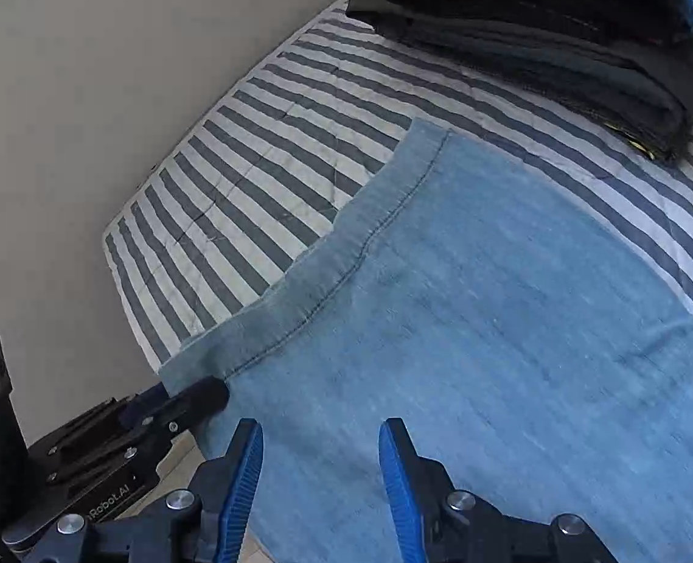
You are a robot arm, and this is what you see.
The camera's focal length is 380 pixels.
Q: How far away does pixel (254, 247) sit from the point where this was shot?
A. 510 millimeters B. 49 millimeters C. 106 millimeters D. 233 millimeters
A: D. 233 millimeters
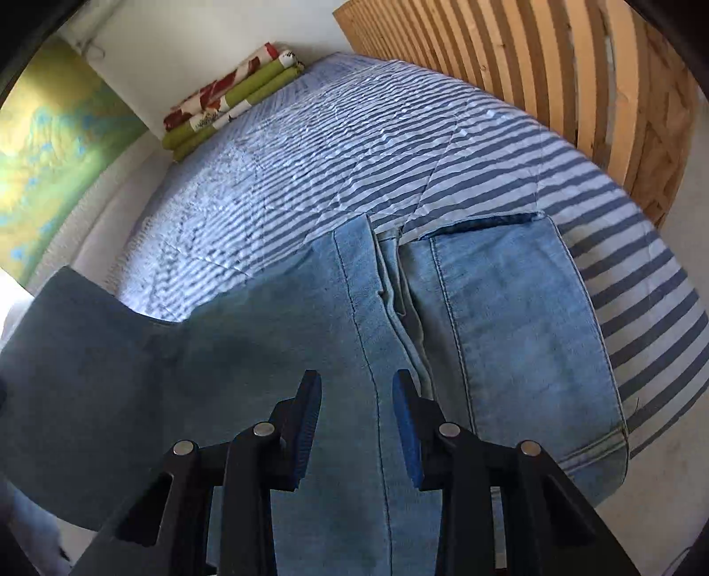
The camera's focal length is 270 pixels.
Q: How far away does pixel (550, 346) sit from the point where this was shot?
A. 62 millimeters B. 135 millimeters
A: B. 135 millimeters
